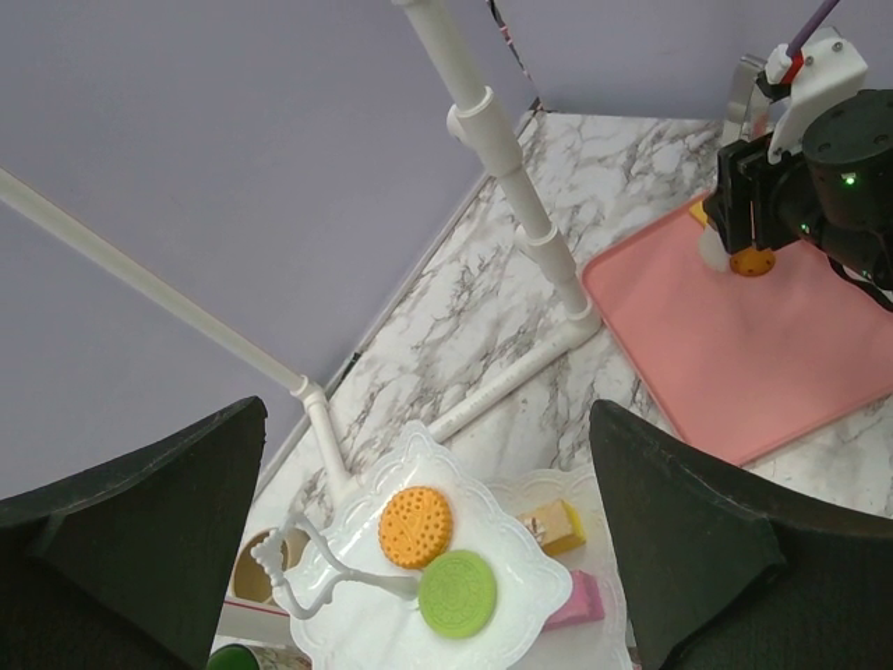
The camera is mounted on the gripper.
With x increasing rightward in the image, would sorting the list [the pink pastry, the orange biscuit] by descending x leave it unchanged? Yes
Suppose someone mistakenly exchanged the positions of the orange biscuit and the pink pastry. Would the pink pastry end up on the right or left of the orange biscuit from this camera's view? Left
